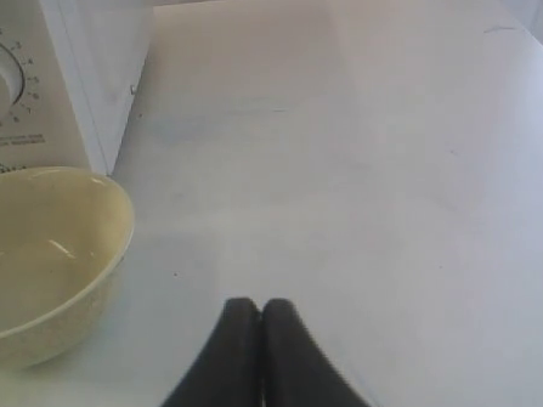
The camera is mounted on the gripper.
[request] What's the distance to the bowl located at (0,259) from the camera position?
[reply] 35.7 cm
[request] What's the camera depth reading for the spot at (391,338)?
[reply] 31.5 cm
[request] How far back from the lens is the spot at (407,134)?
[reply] 46.7 cm
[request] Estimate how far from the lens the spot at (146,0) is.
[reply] 60.1 cm
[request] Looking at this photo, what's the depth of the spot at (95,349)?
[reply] 32.1 cm
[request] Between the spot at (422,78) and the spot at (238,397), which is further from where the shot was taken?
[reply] The spot at (422,78)
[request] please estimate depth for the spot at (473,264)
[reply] 35.4 cm
